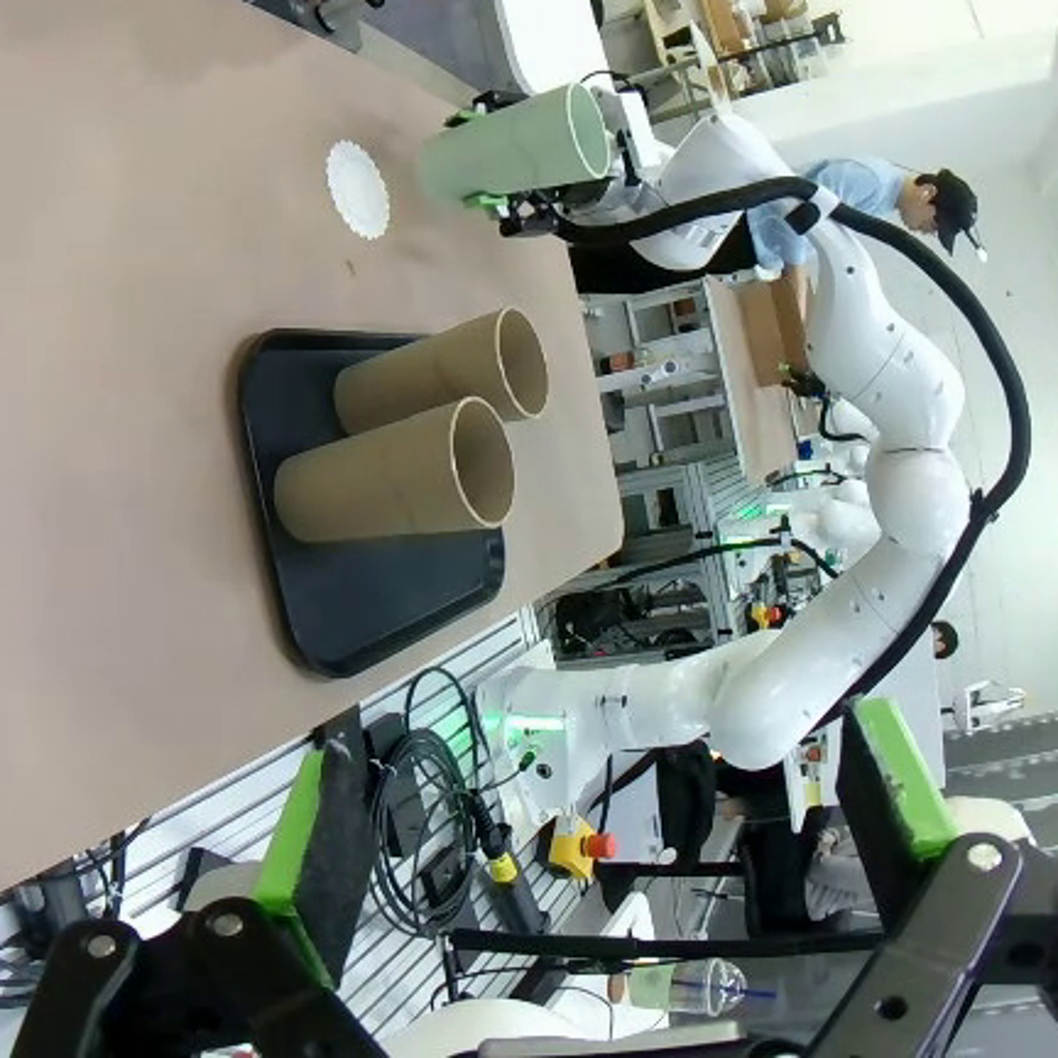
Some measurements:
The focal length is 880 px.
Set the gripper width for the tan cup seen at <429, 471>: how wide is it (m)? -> The tan cup seen at <429, 471>: about 0.073 m.
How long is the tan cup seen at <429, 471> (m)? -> Maybe 0.171 m.
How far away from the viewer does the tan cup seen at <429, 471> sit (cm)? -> Maybe 54.9 cm.
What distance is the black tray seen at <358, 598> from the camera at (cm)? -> That's 68.0 cm.
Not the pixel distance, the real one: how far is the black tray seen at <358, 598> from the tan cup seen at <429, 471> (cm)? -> I'd say 18.1 cm.
